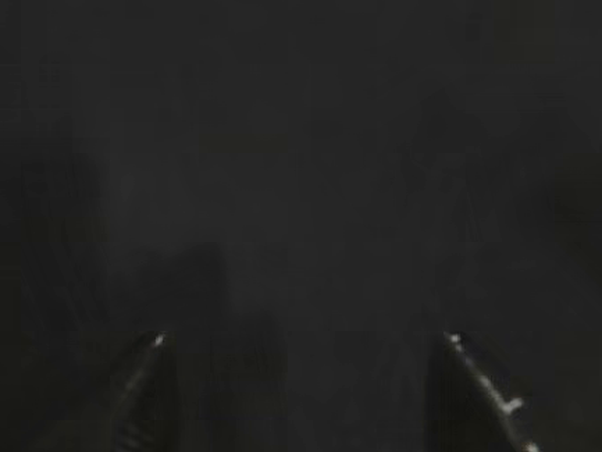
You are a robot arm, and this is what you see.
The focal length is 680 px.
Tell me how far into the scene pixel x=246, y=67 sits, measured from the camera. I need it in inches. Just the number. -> 11.8
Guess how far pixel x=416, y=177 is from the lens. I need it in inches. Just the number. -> 11.6
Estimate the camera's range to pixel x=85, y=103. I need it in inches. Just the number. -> 11.5
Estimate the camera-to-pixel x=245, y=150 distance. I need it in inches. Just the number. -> 11.5
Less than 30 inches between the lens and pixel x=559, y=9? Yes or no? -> Yes.
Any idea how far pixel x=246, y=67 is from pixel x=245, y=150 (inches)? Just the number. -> 1.5
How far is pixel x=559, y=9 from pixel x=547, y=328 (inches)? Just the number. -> 5.8
